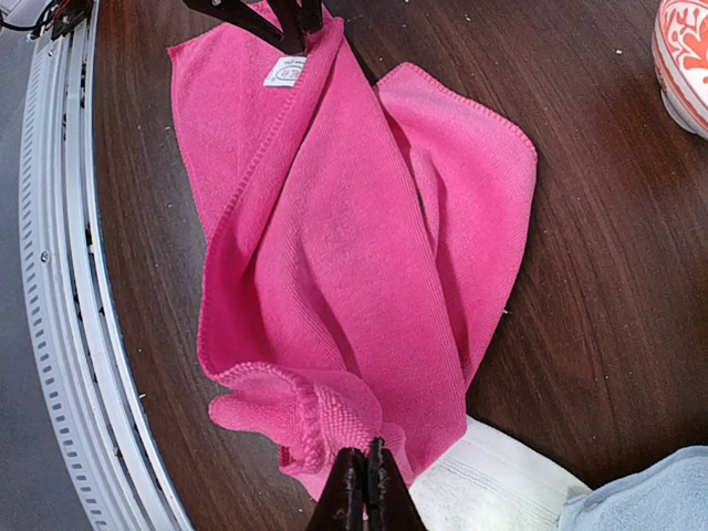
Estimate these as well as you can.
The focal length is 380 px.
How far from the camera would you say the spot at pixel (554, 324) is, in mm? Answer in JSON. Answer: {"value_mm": 185}
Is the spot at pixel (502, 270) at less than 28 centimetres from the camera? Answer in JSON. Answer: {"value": true}
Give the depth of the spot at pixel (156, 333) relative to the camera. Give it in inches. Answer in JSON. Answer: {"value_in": 9.0}
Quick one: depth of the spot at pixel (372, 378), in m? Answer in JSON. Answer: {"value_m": 0.175}
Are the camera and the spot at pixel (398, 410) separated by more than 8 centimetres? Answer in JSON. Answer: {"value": true}
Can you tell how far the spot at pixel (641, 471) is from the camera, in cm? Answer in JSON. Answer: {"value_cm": 16.1}
